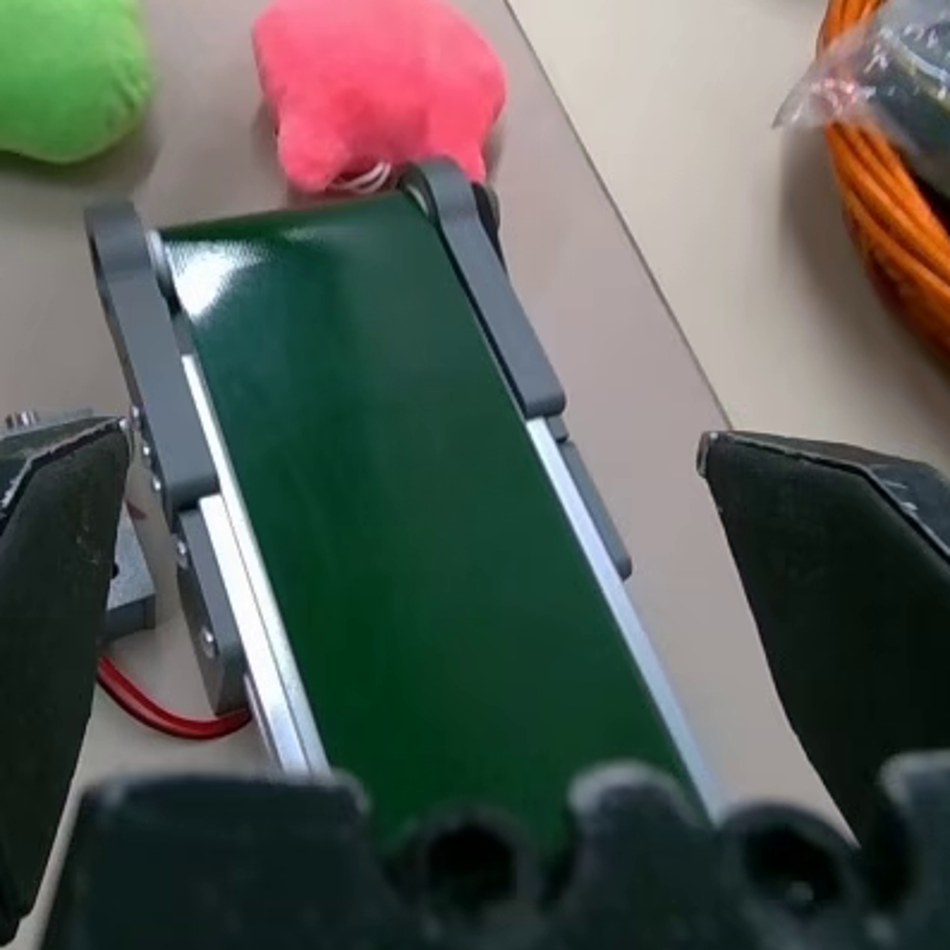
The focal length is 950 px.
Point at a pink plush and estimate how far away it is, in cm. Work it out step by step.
Location: (379, 80)
Endpoints: (262, 91), (503, 71)
Span in pixels = √((503 - 262)² + (91 - 71)²) = 242 px
Actual span ≈ 8.8 cm
Distance = focal length · actual span / span in pixels = 950 · 8.8 / 242 = 34.5 cm
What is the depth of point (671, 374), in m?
0.34
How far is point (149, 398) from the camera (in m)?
0.22
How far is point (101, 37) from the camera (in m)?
0.31
